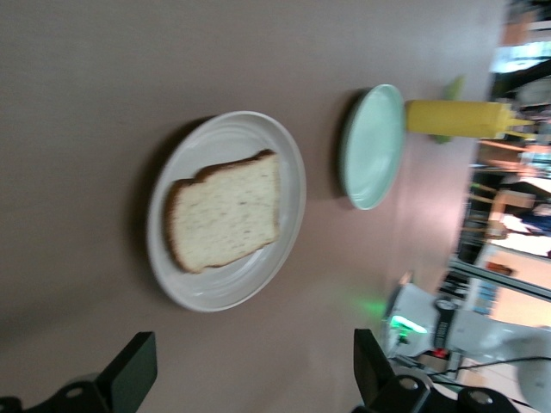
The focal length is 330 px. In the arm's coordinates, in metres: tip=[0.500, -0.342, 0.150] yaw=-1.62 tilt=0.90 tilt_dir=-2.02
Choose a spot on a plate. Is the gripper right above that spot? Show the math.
Plate: pixel (236, 135)
Going straight down, the gripper lands at: (111, 241)
Offset right in the image ≈ 0.133 m
Offset up in the image ≈ 0.064 m
Image right, in the arm's axes = (cos(yaw), sin(yaw)) = (cos(-1.62), sin(-1.62)) = (-0.049, -0.999)
Image up, in the arm's axes = (-sin(yaw), cos(yaw)) = (0.999, -0.049)
Move = offset right * image right + offset up * image up = 0.133 * (-0.049, -0.999) + 0.064 * (0.999, -0.049) = (0.057, -0.136) m
Target = tip + move = (0.500, -0.342) + (0.057, -0.136) = (0.557, -0.478) m
Distance to move = sqrt(0.057^2 + (-0.136)^2) = 0.147 m
Lined up (within 0.02 m)? 0.147 >= 0.02, so no
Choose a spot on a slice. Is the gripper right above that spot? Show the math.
Slice: pixel (222, 212)
Going straight down, the gripper lands at: (111, 241)
Offset right in the image ≈ 0.099 m
Offset up in the image ≈ -0.004 m
Image right, in the arm's axes = (cos(yaw), sin(yaw)) = (cos(-1.62), sin(-1.62)) = (-0.049, -0.999)
Image up, in the arm's axes = (-sin(yaw), cos(yaw)) = (0.999, -0.049)
Move = offset right * image right + offset up * image up = 0.099 * (-0.049, -0.999) + (-0.004) * (0.999, -0.049) = (-0.009, -0.099) m
Target = tip + move = (0.500, -0.342) + (-0.009, -0.099) = (0.491, -0.441) m
Distance to move = sqrt((-0.009)^2 + (-0.099)^2) = 0.099 m
Lined up (within 0.02 m)? 0.099 >= 0.02, so no
